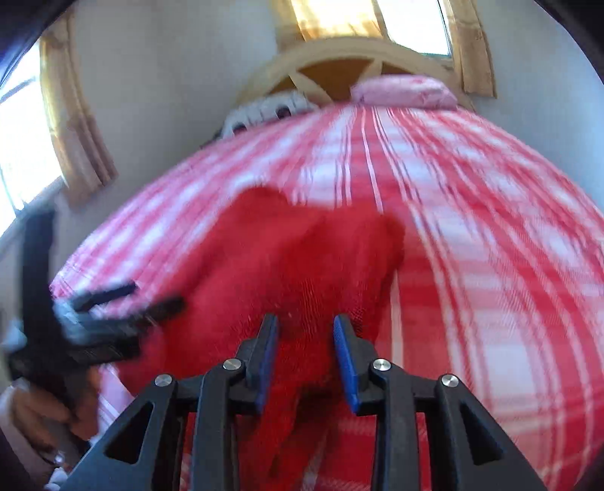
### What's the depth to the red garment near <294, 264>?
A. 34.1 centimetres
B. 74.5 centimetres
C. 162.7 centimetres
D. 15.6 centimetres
D.

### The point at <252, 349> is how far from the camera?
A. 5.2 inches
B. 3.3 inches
B.

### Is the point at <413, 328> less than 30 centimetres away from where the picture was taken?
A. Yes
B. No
A.

